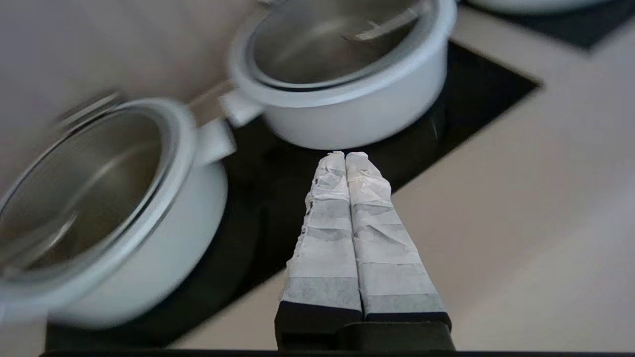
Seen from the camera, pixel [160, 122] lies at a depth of 47cm.
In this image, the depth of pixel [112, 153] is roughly 55cm.
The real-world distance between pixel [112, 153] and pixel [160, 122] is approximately 15cm.
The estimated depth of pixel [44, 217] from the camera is 49cm.
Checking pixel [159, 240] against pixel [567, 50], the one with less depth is pixel [159, 240].
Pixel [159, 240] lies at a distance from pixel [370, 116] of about 31cm.
